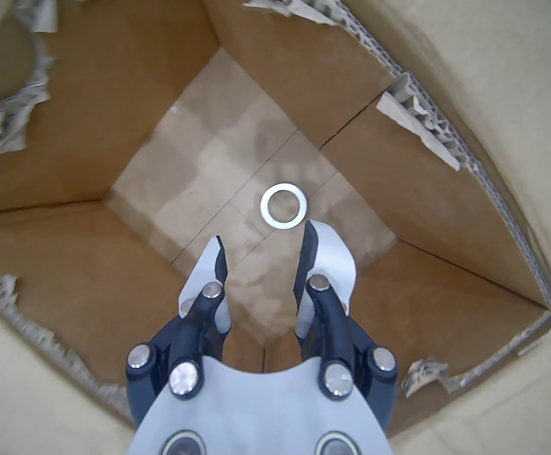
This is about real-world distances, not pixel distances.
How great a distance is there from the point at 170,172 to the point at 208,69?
12.0cm

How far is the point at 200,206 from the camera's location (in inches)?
9.88

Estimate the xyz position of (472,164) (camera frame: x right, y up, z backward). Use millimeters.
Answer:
(79, 23, -79)

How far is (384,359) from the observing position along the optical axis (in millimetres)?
70

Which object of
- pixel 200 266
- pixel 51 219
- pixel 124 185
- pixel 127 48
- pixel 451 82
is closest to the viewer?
pixel 451 82

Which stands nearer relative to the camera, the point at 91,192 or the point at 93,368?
the point at 93,368

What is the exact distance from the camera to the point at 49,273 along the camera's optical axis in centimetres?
15.5

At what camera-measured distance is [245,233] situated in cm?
25.7

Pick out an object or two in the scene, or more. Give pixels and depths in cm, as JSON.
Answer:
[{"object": "box", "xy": [64, 258], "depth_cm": 17.4}]

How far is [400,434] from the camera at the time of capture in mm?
117

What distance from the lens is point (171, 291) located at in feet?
0.803

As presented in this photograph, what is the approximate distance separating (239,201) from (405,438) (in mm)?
237

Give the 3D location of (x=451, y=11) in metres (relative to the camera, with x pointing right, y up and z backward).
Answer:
(0.059, 0.071, -0.061)

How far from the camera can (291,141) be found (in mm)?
234

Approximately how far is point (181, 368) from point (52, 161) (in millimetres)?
188

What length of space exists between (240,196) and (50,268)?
0.597 feet

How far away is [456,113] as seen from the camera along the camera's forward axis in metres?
0.074
